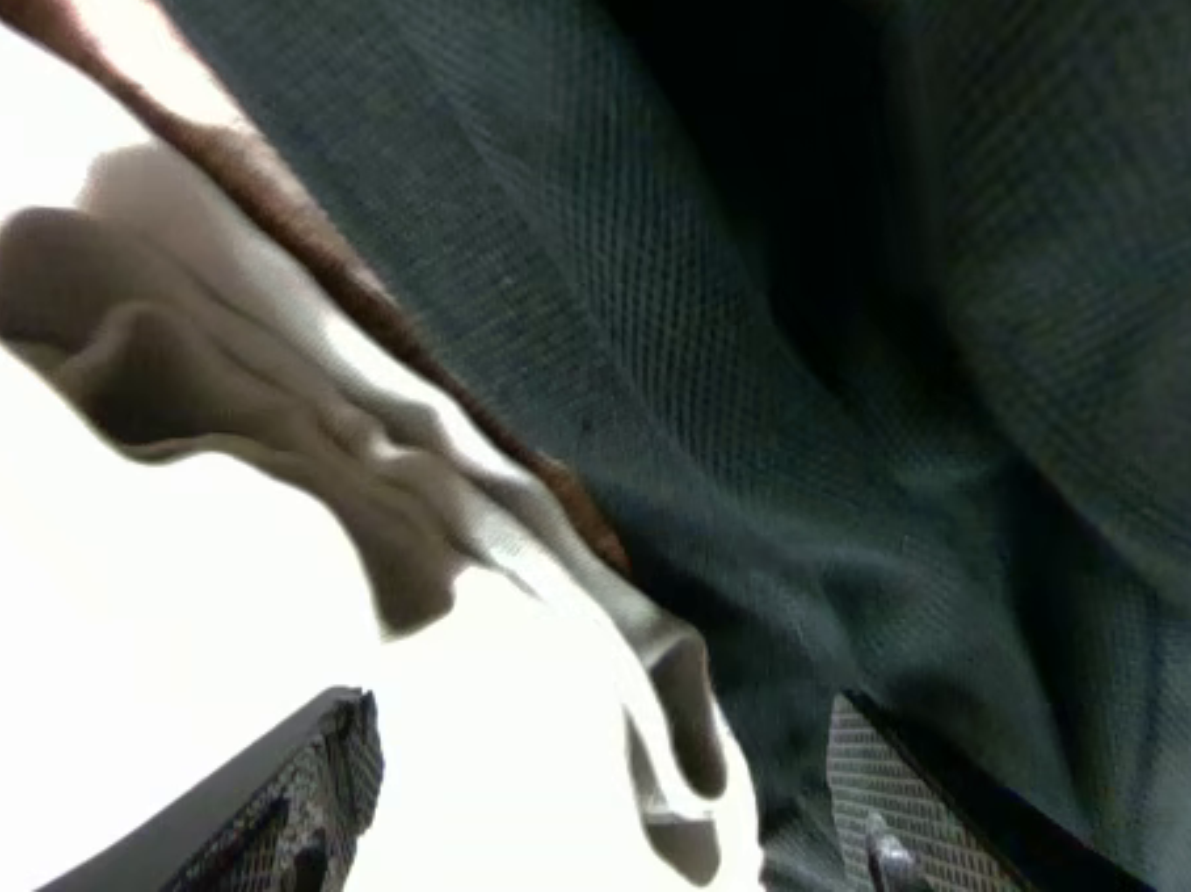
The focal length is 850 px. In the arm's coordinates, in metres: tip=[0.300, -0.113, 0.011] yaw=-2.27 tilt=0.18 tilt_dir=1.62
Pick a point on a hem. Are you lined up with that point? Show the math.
Hem: at (402, 497)
Where the gripper would land: (616, 647)
Gap right in the image ≈ -0.026 m
Gap up in the image ≈ 0.019 m
Image right, in the arm's axes = (cos(yaw), sin(yaw)) = (cos(-2.27), sin(-2.27)) = (-0.644, -0.765)
Image up, in the arm's axes = (-sin(yaw), cos(yaw)) = (0.765, -0.644)
Move = gap right · image right + gap up · image up = -0.026 · (-0.644, -0.765) + 0.019 · (0.765, -0.644) = (0.031, 0.008) m
Target = tip + move = (0.300, -0.113) + (0.031, 0.008) = (0.331, -0.105) m
Distance to move = √(0.031² + 0.008²) = 0.032 m
Lined up (within 0.02 m)? 0.032 ≥ 0.02, so no
